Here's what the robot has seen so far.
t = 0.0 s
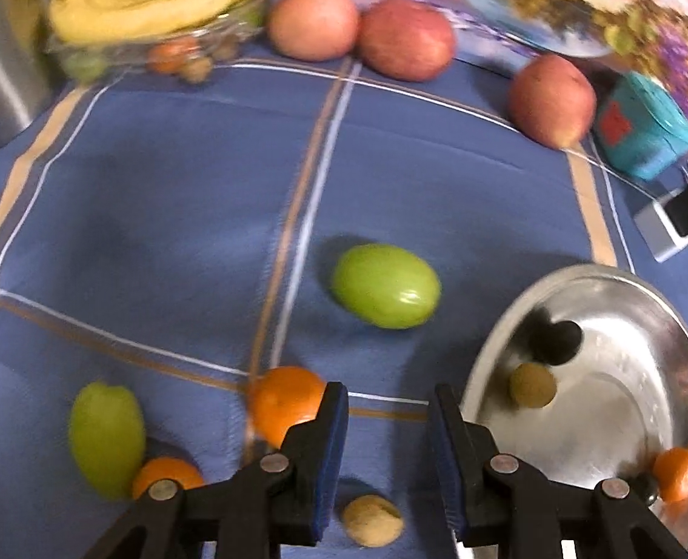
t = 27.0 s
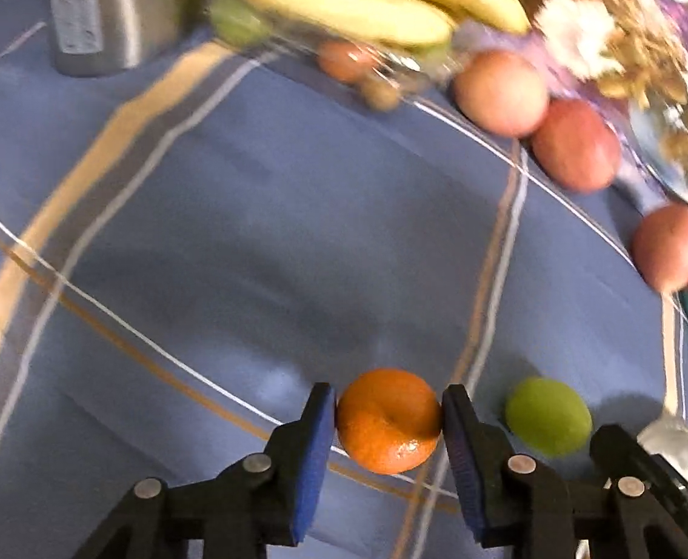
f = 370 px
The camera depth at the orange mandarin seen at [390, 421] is 106mm.
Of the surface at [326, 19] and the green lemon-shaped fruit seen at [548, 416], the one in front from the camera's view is the green lemon-shaped fruit seen at [548, 416].
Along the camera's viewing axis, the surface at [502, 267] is 204mm out.
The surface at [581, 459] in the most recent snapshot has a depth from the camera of 172mm.
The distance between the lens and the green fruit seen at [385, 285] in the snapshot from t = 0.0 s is 161mm.
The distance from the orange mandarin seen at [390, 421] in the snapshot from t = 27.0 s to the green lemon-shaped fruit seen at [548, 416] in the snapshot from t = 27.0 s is 94mm.
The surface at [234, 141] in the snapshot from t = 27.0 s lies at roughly 186mm from the camera.
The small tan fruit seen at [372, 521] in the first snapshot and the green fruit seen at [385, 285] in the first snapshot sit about 103mm from each other.
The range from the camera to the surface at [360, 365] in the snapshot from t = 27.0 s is 162mm.
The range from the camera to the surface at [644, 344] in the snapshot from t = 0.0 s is 195mm.
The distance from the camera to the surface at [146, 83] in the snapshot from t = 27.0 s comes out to 186mm.
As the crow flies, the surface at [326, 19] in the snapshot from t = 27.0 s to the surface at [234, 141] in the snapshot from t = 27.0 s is 86mm.
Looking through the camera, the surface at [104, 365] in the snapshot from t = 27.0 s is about 131mm away.
